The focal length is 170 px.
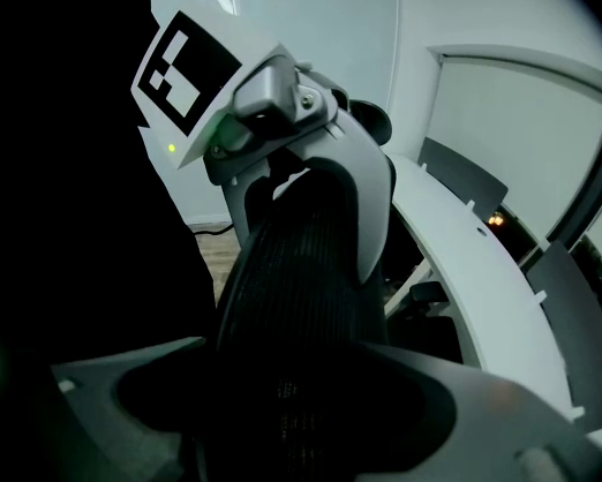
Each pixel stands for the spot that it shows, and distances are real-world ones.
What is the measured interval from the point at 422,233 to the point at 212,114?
0.807 metres

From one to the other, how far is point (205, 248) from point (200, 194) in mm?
535

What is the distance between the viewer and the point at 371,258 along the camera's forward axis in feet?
0.381

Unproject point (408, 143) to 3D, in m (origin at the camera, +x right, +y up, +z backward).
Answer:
(1.007, 0.902, -1.405)

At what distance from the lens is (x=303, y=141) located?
0.092 m

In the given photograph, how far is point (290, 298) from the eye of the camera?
10.9 centimetres

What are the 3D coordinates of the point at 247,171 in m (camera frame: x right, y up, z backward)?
(-0.038, 0.051, -0.118)

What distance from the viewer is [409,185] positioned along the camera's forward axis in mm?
984

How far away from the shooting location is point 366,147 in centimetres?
8.8

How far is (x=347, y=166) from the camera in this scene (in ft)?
0.309

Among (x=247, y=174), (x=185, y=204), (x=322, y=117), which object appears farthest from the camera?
(x=185, y=204)

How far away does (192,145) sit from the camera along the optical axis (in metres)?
0.079

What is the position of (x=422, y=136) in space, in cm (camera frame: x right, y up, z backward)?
(113.5, 96.6, -134.5)

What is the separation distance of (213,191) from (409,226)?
1.563 m

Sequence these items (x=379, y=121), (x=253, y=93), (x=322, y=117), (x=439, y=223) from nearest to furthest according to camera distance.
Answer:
(x=253, y=93), (x=322, y=117), (x=379, y=121), (x=439, y=223)

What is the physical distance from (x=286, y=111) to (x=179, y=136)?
61mm

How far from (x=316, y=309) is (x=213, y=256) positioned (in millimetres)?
1602

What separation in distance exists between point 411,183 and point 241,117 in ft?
4.008

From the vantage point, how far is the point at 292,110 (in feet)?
0.233

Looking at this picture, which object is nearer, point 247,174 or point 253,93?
point 253,93

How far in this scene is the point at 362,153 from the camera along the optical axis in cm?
9.0

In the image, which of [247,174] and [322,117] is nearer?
[322,117]
